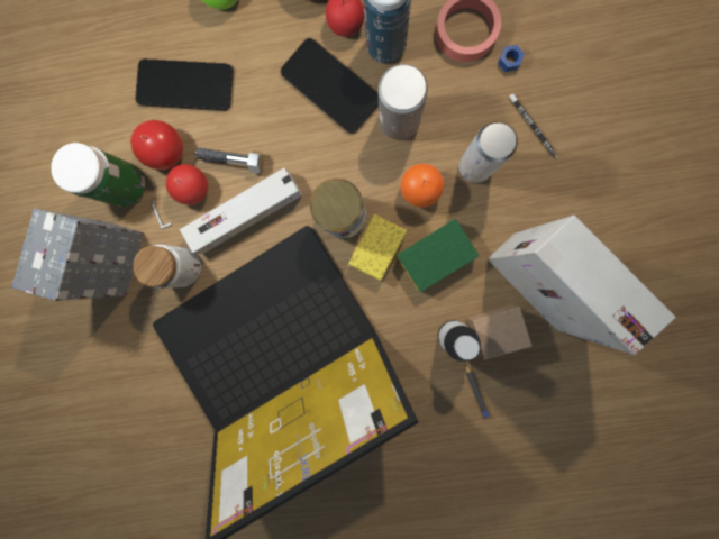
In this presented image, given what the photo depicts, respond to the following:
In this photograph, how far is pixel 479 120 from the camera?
0.68 metres

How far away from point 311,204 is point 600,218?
450mm

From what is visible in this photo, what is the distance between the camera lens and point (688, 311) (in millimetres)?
662

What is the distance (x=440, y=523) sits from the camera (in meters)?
0.68

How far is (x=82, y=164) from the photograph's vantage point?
1.944ft

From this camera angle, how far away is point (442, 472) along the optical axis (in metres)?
0.68

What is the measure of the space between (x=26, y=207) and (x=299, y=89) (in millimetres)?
500

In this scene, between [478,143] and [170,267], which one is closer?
[478,143]

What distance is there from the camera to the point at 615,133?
0.67m

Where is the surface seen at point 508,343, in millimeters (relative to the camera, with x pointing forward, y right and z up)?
(630, 219, -108)

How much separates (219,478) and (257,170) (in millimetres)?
458

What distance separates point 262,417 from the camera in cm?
65.4

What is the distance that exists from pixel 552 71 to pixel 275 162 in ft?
1.52

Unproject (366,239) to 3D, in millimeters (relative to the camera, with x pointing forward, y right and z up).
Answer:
(660, 11, 46)

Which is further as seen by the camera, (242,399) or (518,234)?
(242,399)

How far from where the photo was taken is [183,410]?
0.70 meters

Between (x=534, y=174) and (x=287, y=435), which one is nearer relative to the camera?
(x=287, y=435)
